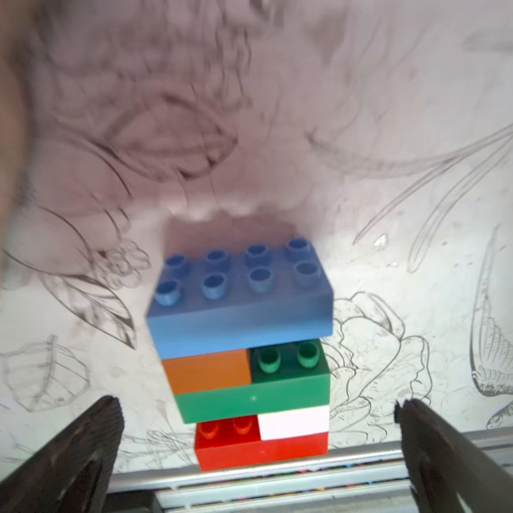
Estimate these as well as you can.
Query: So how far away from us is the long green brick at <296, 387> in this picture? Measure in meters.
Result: 0.118 m
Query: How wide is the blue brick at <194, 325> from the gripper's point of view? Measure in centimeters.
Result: 3.6 cm
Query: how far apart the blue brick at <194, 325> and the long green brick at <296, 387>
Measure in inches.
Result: 2.0 in
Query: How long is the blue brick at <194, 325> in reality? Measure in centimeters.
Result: 6.4 cm
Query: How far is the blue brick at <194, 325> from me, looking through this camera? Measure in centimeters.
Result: 10.1 cm
